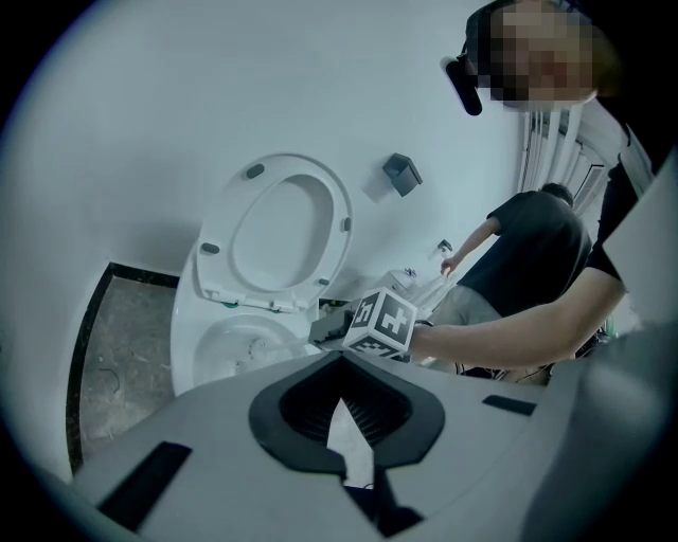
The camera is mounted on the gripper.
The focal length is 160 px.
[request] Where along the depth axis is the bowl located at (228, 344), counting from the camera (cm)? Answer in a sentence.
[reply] It's roughly 39.9 centimeters from the lens.
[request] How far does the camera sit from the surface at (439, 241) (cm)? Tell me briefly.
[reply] 133.4 centimeters.
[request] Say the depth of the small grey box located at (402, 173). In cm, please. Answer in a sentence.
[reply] It's roughly 63.2 centimeters from the lens.
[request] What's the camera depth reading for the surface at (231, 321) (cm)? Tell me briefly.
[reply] Looks like 39.1 centimeters.
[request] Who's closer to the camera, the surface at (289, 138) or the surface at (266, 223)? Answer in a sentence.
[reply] The nearer one is the surface at (266, 223).
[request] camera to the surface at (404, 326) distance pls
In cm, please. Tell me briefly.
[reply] Maybe 19.3 centimeters.
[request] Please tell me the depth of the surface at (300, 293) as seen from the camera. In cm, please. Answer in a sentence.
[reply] It's roughly 48.9 centimeters from the lens.
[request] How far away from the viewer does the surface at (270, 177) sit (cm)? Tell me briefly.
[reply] Depth: 29.7 centimeters.
